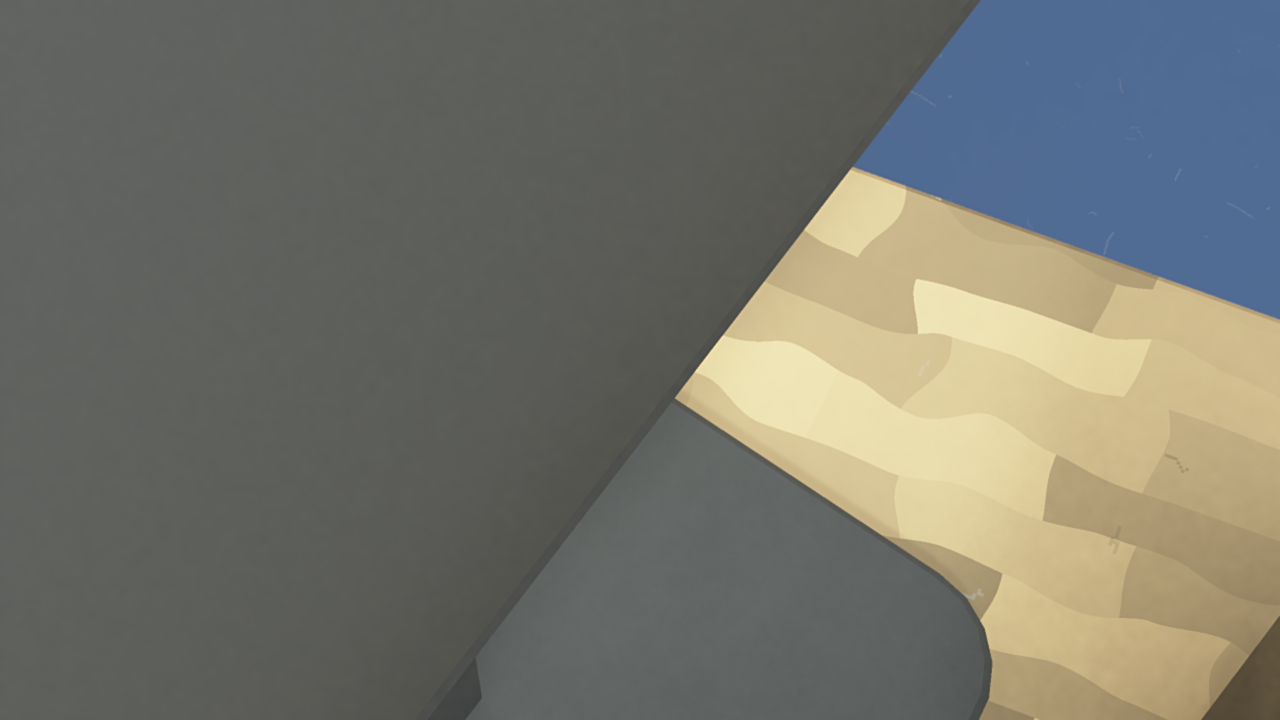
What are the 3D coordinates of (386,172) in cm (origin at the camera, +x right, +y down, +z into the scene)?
(-3.0, -2.2, 31.5)

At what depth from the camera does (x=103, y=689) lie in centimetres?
33.3

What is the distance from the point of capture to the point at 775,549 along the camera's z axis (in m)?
0.589

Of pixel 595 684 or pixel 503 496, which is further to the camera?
pixel 595 684

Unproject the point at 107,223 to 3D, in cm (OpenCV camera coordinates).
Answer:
(-5.2, -1.3, 25.8)

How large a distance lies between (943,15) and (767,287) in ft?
0.359

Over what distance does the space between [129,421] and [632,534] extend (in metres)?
0.307

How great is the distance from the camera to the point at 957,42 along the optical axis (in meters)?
1.385

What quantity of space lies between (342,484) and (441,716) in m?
0.191

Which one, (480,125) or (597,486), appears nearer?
(480,125)

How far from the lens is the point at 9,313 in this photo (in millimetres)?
250

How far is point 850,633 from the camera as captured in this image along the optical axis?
58.2 centimetres

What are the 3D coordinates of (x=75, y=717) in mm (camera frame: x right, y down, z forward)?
(-70, 44, 329)

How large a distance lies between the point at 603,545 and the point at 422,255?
253mm

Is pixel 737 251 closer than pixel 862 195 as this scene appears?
Yes

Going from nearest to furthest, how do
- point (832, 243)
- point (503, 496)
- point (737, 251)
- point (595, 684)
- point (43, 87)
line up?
point (43, 87), point (503, 496), point (737, 251), point (595, 684), point (832, 243)

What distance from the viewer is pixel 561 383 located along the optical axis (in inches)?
17.34

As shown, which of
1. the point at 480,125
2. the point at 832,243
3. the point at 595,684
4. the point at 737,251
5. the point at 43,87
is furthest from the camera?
the point at 832,243

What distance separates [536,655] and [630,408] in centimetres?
10.4

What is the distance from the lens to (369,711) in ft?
1.491

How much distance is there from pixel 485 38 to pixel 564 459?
164 mm

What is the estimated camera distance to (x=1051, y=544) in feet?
1.972

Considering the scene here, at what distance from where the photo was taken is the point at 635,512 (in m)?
0.593
